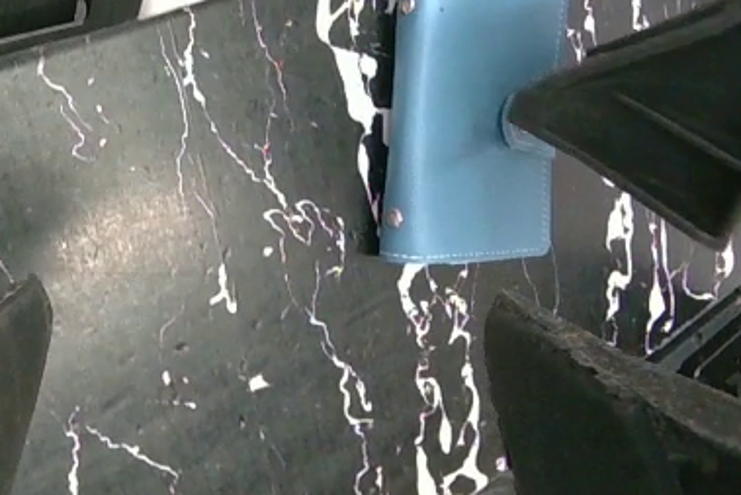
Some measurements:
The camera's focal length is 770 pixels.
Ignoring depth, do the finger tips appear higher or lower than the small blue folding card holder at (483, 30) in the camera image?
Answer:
lower
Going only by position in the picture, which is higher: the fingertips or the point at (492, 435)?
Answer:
the fingertips
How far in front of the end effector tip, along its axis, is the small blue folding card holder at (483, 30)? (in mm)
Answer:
around 138 mm
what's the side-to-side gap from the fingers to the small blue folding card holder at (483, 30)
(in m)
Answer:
0.07 m to the right
